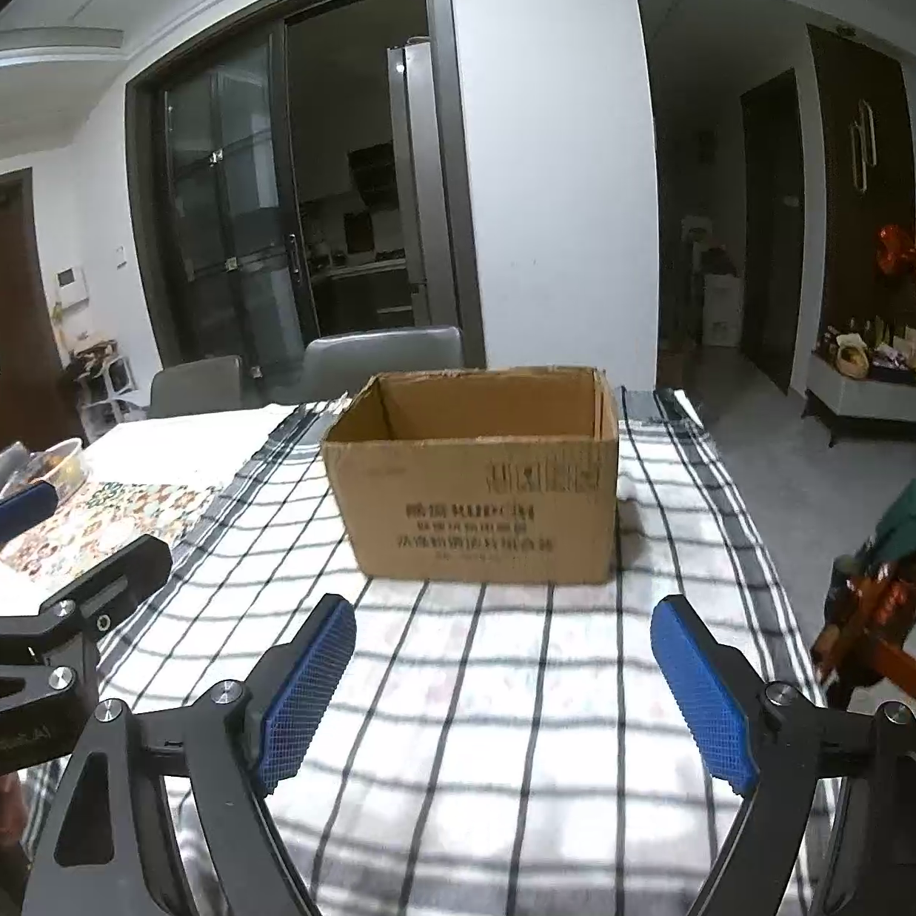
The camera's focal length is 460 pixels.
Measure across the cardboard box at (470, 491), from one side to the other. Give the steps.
Actual span ≈ 20.6 cm
Edge pixels: (470, 371), (470, 580)
Apparent span = 580 − 371 = 209 px
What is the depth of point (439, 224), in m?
1.432
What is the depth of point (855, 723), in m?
0.063
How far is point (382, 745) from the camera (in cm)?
27.6
